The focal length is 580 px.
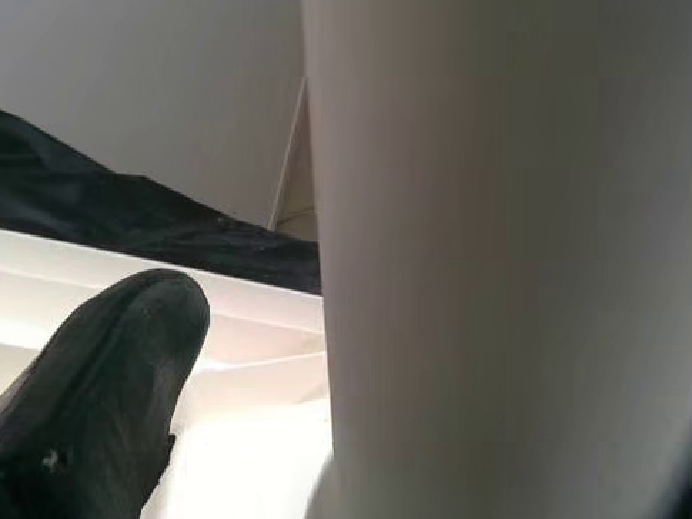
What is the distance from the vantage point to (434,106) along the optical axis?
0.073m

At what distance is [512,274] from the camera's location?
0.066 meters

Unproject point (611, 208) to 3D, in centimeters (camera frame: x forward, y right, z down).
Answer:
(6.5, 2.9, -0.6)

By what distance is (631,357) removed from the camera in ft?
0.249

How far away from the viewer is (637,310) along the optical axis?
0.246 ft

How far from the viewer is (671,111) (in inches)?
2.64

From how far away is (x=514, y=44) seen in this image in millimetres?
64

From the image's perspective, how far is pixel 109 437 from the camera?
0.066m

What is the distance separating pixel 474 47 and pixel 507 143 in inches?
0.47

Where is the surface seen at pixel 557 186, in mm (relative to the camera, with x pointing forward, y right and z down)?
(64, 23, -8)

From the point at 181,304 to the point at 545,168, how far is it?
58mm

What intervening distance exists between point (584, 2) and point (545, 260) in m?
0.028

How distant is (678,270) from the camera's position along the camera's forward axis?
84mm

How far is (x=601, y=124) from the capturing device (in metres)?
0.064

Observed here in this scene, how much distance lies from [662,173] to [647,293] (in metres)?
0.016

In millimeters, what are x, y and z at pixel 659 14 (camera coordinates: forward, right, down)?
(86, 47, -37)

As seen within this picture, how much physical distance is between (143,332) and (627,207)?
6.1 cm

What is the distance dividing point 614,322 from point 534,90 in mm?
30
